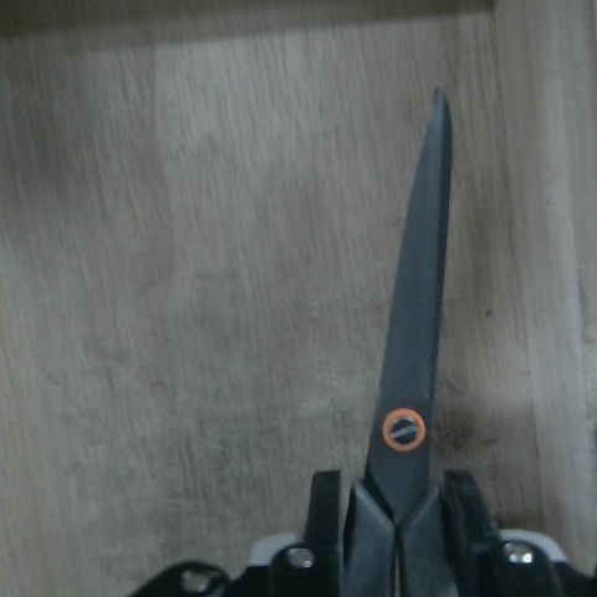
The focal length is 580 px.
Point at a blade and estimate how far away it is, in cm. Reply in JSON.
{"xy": [398, 460], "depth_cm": 13.8}
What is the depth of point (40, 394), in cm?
16.8
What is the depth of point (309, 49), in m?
0.164
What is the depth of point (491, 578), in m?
0.107
